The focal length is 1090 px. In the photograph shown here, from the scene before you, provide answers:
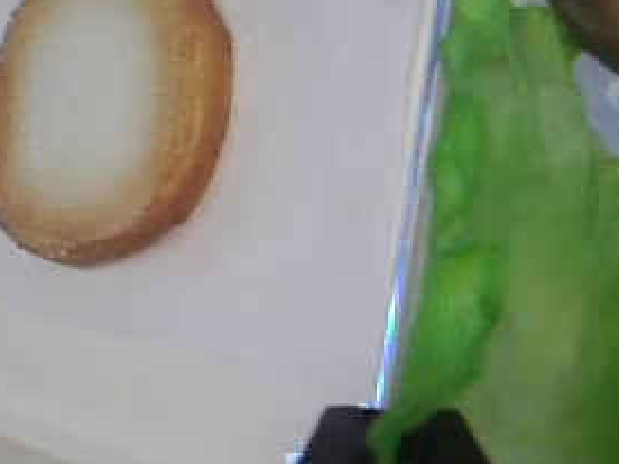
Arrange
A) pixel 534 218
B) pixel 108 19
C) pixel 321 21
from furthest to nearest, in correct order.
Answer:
pixel 108 19 > pixel 321 21 > pixel 534 218

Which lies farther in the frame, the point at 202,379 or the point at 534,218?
the point at 202,379

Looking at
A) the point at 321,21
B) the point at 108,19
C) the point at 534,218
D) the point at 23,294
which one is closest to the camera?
the point at 534,218

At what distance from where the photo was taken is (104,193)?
307mm

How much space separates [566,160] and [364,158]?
131 mm

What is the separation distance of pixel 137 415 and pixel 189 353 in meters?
0.027

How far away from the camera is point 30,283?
1.157ft

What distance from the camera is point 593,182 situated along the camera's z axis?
141 millimetres

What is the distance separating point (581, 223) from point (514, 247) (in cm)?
1.4

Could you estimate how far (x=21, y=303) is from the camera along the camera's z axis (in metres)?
0.354

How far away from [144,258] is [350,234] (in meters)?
0.075

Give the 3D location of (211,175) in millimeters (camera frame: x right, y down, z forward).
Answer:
(-26, -15, 302)

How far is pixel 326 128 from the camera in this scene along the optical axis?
27.7cm

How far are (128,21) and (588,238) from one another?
19.6cm

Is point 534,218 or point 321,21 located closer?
point 534,218

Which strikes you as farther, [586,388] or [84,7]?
[84,7]

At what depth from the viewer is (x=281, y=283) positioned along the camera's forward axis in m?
0.281

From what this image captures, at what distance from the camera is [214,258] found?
298mm

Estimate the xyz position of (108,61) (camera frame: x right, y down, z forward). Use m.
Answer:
(-0.055, -0.047, 0.312)

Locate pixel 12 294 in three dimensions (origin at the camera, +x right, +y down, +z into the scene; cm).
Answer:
(-9.4, 2.0, 35.8)

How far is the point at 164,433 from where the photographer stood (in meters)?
0.304

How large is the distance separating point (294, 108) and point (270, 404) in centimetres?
7.6

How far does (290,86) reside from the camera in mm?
286
